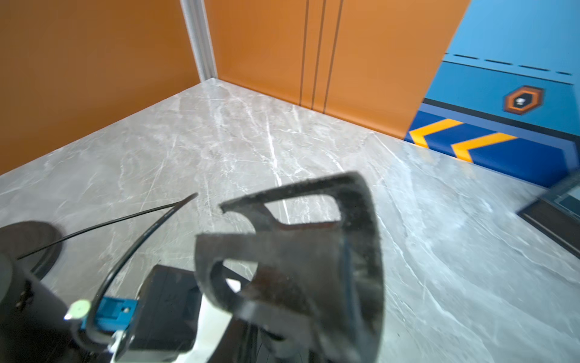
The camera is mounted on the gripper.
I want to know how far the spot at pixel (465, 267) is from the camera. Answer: The depth is 0.259 meters.
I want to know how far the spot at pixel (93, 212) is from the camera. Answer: The depth is 0.304 meters.
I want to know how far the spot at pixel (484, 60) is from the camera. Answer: The depth is 0.334 meters.
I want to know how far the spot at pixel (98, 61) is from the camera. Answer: The depth is 0.444 meters.
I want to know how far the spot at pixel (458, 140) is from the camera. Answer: The depth is 0.417 meters.
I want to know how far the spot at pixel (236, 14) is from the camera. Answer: The depth is 0.521 meters.
